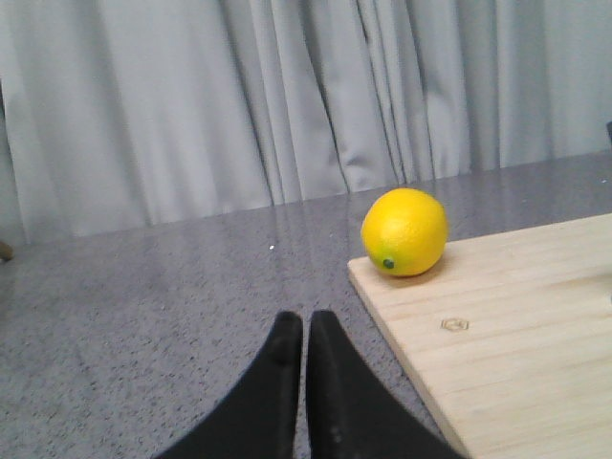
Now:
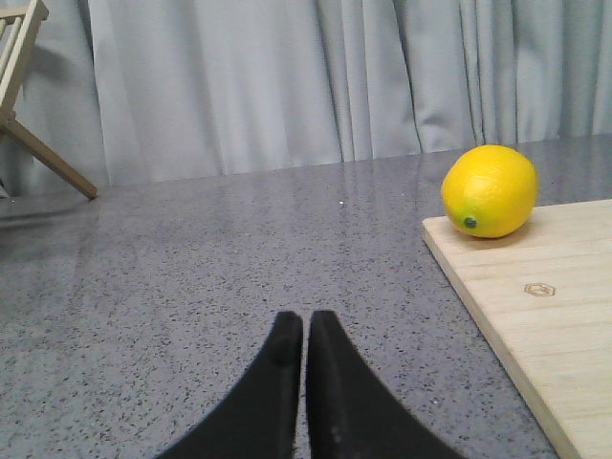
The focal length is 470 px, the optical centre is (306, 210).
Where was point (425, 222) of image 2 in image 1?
[350, 263]
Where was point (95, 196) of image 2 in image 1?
[10, 257]
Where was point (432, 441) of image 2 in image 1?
on the gripper
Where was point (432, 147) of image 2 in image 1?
[358, 187]
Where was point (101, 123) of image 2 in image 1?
[16, 179]
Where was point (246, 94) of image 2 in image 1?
[171, 143]
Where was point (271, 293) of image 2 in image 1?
[199, 349]
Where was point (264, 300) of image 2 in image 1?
[192, 358]
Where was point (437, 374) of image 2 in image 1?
hidden
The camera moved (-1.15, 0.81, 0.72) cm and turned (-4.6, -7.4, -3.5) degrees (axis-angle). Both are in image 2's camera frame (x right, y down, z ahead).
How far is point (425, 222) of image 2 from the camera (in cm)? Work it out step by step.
Same point in image 1: (350, 263)
Lens distortion: small
Without the rotation = (350, 263) rotated by (4.6, 7.4, 3.5) degrees = (410, 230)
Shift in x = 410 - 425 = -15 px
Pixels from centre = 410 - 306 = 104 px
Depth = (focal length * move right - pixels from centre * move ahead) / shift = (470 * (-1.15) - 104 * 0.72) / (-15) = (-540.5 - 74.88) / (-15) = -615.38 / (-15) = 41.0 cm
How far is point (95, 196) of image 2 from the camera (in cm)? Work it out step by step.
Same point in image 1: (10, 257)
Lens distortion: small
Without the rotation = (10, 257) rotated by (4.6, 7.4, 3.5) degrees = (89, 202)
Shift in x = 89 - 95 = -6 px, too small to triangulate
Depth by eye ≈ 69.3 cm
